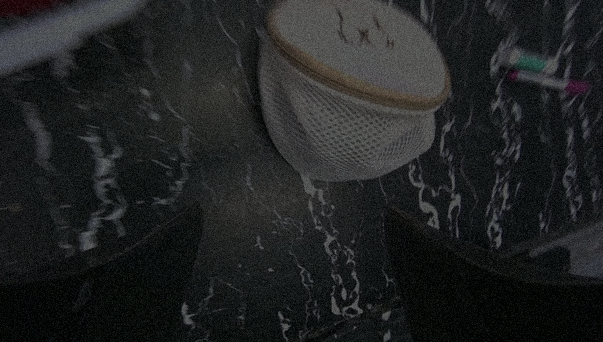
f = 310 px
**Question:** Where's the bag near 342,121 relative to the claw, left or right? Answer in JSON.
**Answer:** {"result": "right"}

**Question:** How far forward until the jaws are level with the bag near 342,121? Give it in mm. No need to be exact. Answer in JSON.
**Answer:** {"result_mm": 90}

